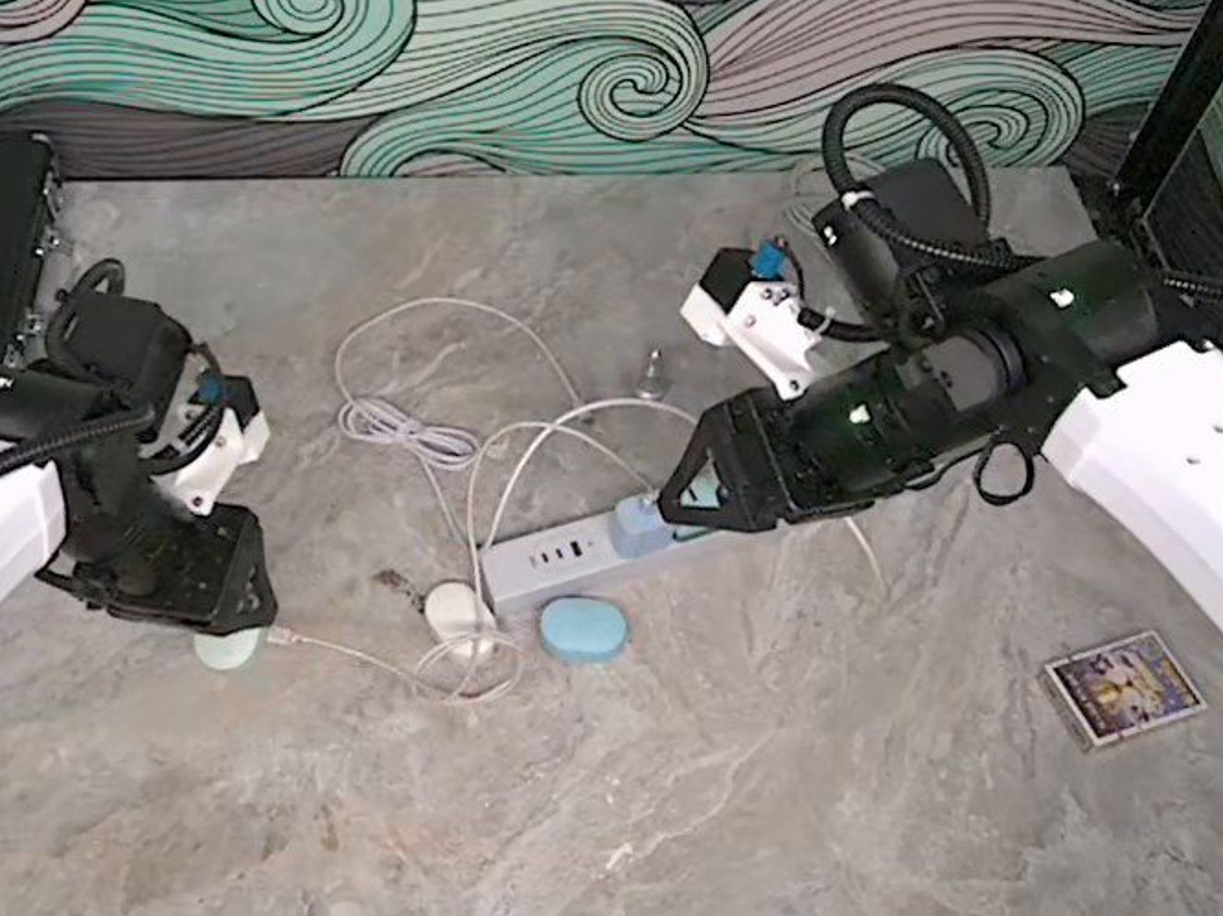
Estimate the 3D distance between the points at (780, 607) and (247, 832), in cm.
40.3
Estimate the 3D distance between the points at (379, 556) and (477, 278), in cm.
28.3
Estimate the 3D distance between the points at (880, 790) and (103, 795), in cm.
51.0
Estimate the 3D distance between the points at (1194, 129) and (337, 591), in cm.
85.7
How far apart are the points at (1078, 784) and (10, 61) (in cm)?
100.0
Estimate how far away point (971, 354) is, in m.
0.54
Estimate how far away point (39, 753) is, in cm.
89.9
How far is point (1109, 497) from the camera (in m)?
0.52
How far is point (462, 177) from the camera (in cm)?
125.8
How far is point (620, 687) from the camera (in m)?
0.93
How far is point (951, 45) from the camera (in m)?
1.17
